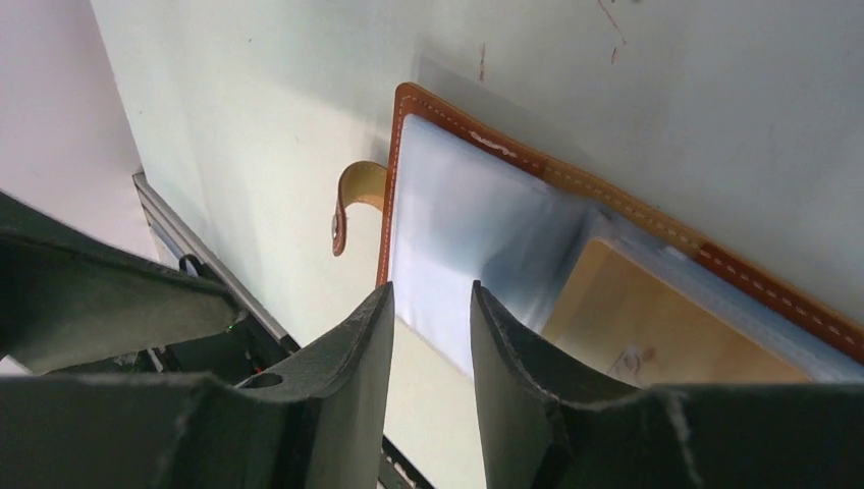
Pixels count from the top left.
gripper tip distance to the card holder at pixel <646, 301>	6.8 centimeters
